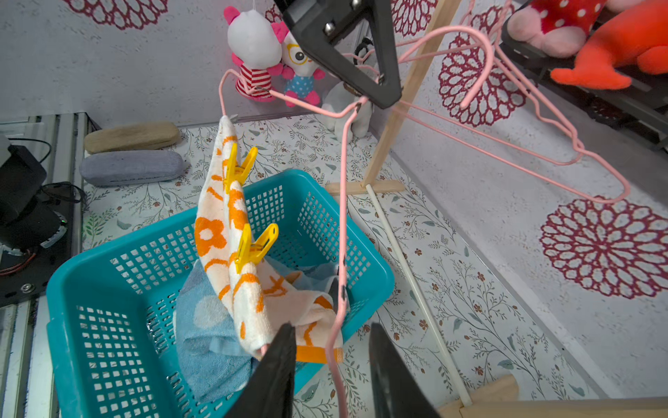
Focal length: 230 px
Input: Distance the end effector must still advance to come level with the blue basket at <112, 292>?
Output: About 16.4 centimeters.
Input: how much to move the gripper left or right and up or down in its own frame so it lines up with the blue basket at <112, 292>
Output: Left: 29.3 centimeters, then down: 14.8 centimeters.
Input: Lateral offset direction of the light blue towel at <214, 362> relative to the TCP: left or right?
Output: Left.
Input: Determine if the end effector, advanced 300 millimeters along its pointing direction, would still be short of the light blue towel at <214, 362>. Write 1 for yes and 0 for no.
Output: 0
